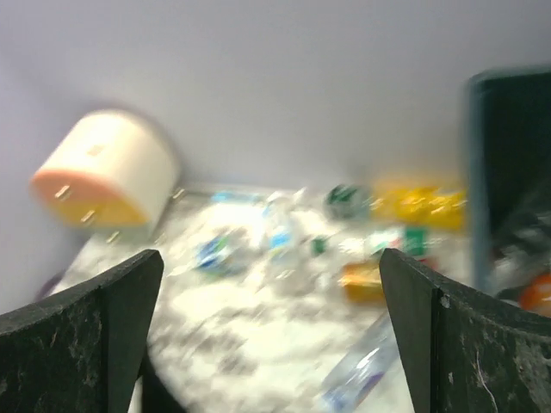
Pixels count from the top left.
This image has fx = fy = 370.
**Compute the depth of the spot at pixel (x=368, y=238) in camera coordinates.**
618 millimeters

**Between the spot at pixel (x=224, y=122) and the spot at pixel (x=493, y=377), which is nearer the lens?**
the spot at pixel (x=493, y=377)

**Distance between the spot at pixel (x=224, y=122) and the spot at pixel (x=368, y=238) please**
338 millimeters

